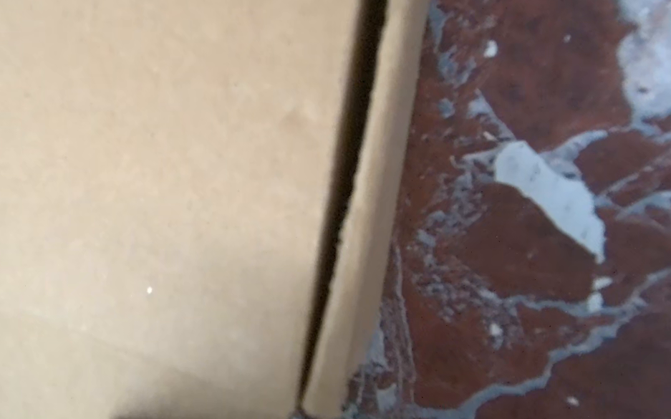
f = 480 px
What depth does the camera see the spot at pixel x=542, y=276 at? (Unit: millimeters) Somewhere near 121 mm.
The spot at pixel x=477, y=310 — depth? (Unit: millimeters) I'd say 125 mm.
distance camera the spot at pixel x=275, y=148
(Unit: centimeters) The spot at pixel x=275, y=148 sits about 7.8 cm away.
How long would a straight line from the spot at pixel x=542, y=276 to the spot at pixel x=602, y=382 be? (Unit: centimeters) That's roughly 2.3 cm.
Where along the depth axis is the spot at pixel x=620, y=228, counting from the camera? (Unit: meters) It's 0.118 m away.
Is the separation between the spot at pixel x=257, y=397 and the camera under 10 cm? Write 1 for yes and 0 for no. 1
